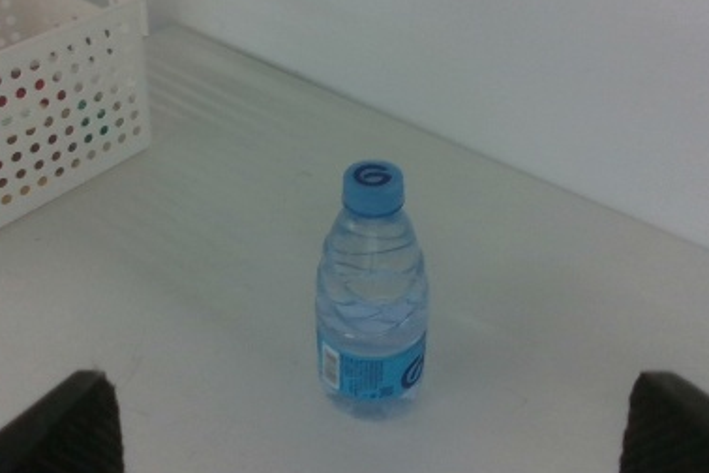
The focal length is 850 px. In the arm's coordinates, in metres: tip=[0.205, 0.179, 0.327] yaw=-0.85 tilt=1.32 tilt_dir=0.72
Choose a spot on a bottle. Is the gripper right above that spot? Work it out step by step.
Bottle: at (377, 293)
Spot straight below the gripper: below the image
Offset right in the image: about 0.016 m
Offset up in the image: about 0.267 m
Image right, in the arm's axes = (cos(yaw), sin(yaw)) = (cos(-0.85), sin(-0.85)) = (0.660, -0.751)
Image up, in the arm's axes = (-sin(yaw), cos(yaw)) = (0.751, 0.660)
Move = offset right * image right + offset up * image up = 0.016 * (0.660, -0.751) + 0.267 * (0.751, 0.660) = (0.211, 0.164) m
Target = tip + move = (0.205, 0.179) + (0.211, 0.164) = (0.416, 0.343) m
Length of the move = sqrt(0.211^2 + 0.164^2) = 0.267 m
Lined up (within 0.02 m)? 0.267 >= 0.02, so no
